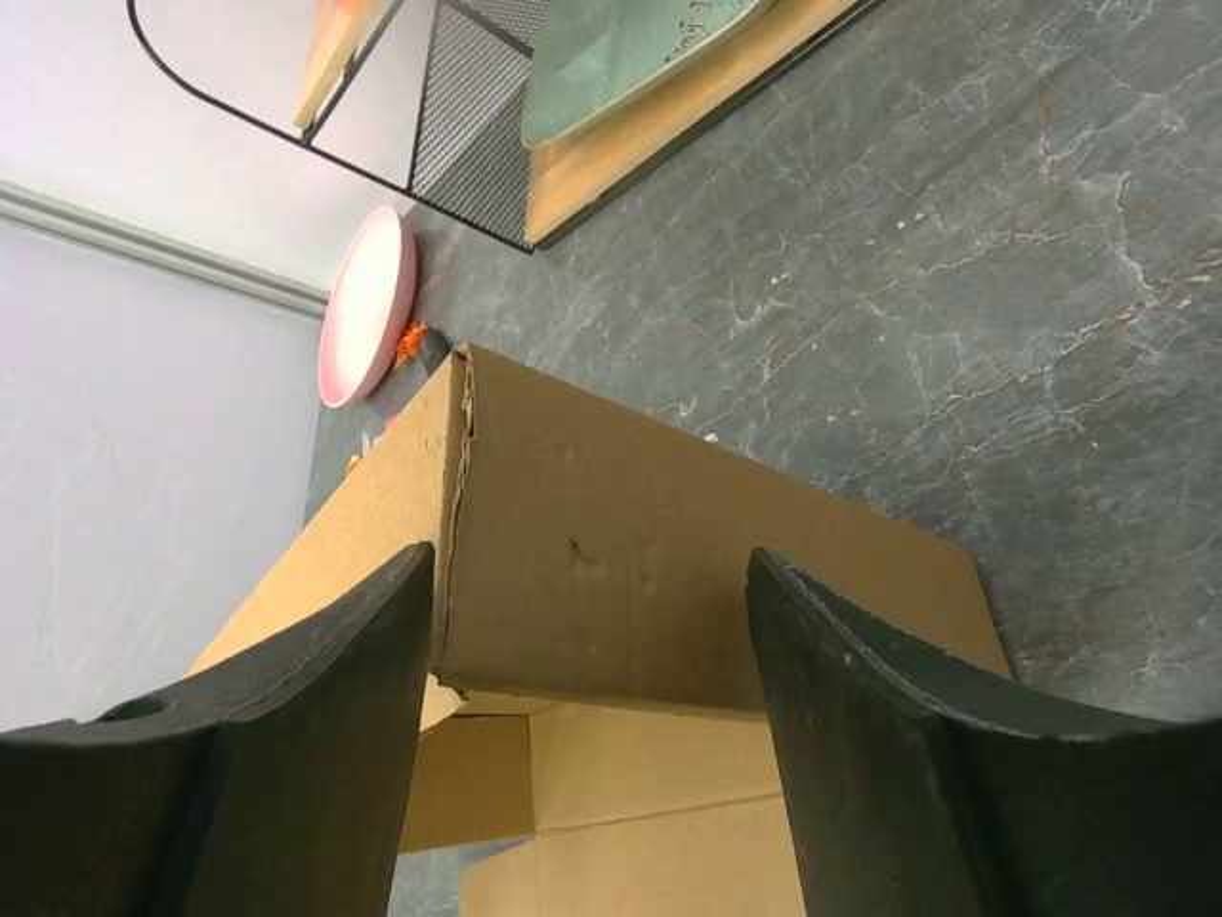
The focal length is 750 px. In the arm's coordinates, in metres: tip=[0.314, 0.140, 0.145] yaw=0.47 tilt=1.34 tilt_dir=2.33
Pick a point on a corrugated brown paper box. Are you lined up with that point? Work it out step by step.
Corrugated brown paper box: pixel (592, 530)
Spot straight below the gripper: (598, 564)
Error right in the image ≈ 0.006 m
Error up in the image ≈ 0.005 m
Image right, in the arm's axes = (cos(yaw), sin(yaw)) = (cos(0.47), sin(0.47)) = (0.892, 0.453)
Image up, in the arm's axes = (-sin(yaw), cos(yaw)) = (-0.453, 0.892)
Move = error right · image right + error up · image up = 0.006 · (0.892, 0.453) + 0.005 · (-0.453, 0.892) = (0.003, 0.007) m
New position = tip + move = (0.314, 0.140) + (0.003, 0.007) = (0.317, 0.147) m
Distance to move = √(0.003² + 0.007²) = 0.008 m
Lined up (within 0.02 m)? 0.008 < 0.02, so yes
